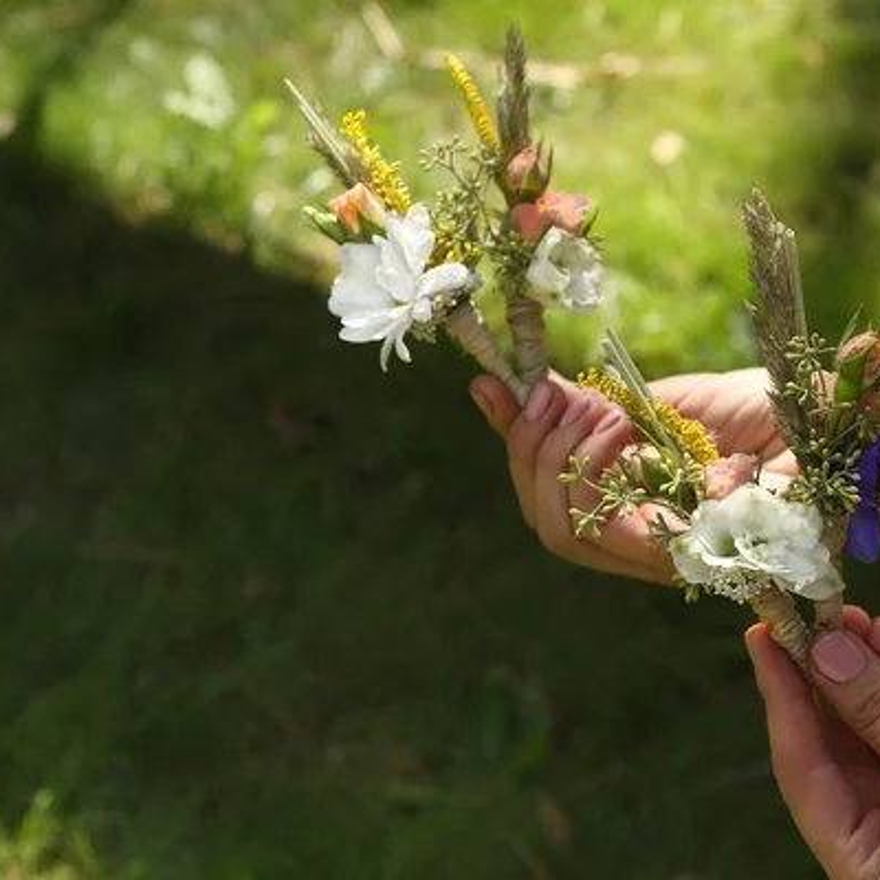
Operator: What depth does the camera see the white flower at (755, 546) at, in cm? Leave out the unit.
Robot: 67
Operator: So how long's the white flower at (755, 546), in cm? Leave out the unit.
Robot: 5
